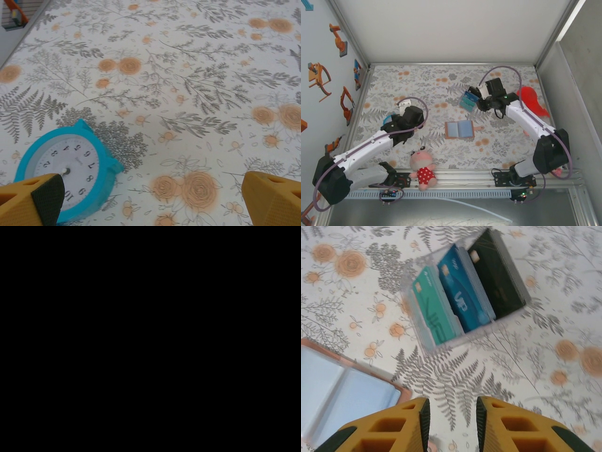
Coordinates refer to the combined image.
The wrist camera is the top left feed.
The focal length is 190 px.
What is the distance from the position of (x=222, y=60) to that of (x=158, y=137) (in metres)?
0.177

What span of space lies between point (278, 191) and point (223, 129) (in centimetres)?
19.8

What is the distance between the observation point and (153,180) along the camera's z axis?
233 millimetres

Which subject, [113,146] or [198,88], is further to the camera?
[198,88]

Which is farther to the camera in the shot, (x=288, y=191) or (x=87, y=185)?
(x=87, y=185)

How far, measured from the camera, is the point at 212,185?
0.227m

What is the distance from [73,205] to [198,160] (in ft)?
0.518

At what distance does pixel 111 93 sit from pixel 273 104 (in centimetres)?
24.6

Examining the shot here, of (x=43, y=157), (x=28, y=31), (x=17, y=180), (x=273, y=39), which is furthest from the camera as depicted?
(x=28, y=31)

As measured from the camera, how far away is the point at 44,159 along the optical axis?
0.227 m

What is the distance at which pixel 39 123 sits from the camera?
0.915 ft

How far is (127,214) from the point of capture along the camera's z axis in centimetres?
21.7

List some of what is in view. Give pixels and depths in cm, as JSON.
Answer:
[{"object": "clock", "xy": [66, 171], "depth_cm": 21.4}]

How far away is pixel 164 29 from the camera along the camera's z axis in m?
0.357

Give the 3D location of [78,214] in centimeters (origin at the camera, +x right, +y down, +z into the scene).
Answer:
(-7.1, 10.3, 18.6)

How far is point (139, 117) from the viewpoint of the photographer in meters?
0.275

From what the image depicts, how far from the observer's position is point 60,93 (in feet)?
0.991

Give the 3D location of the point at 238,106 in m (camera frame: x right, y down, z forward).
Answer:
(0.133, -0.010, 0.274)
